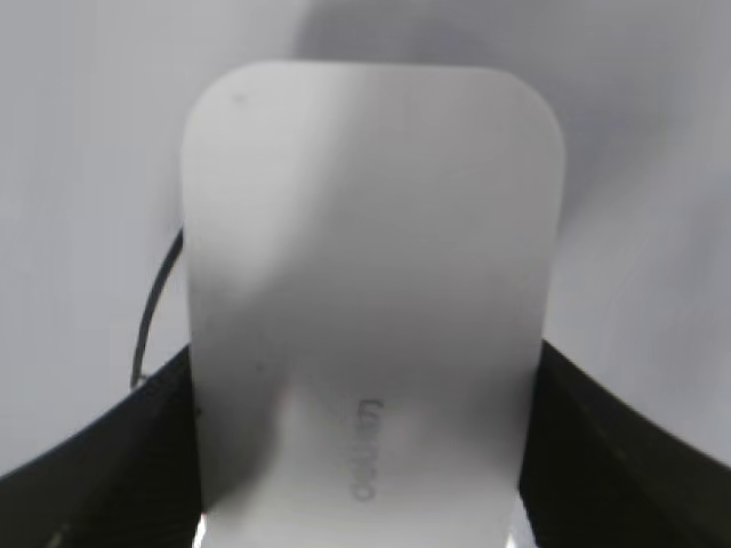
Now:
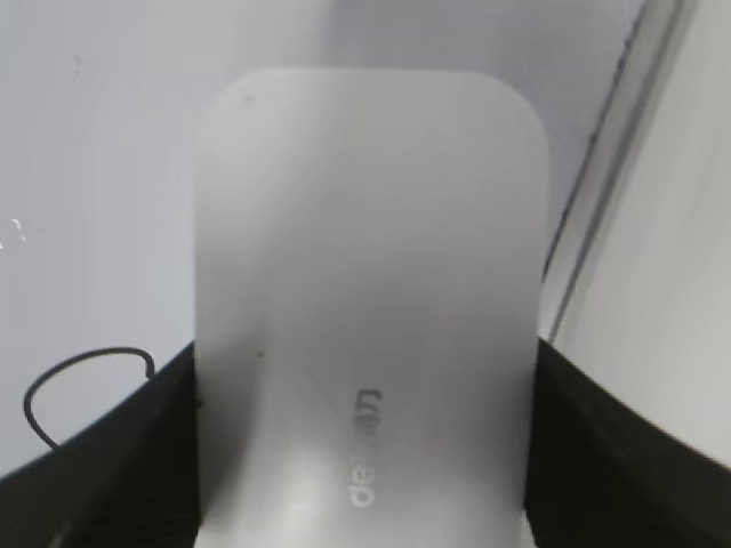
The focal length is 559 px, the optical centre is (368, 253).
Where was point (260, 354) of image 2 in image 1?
moved
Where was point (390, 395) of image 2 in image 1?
moved
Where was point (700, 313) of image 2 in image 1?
out of view
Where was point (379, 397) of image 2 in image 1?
moved
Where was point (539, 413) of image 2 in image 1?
on the gripper
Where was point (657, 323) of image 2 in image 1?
out of view
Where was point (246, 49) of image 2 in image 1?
[638, 276]
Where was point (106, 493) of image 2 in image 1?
on the gripper
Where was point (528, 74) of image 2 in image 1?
out of view
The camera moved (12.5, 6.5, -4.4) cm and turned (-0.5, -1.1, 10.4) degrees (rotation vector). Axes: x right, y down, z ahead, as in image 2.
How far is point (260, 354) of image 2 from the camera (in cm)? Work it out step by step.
Same point in image 1: it moved, so can't triangulate
Estimated depth ≈ 9.7 cm
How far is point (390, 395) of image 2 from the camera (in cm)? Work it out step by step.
Same point in image 1: it moved, so can't triangulate
Estimated depth ≈ 9.8 cm
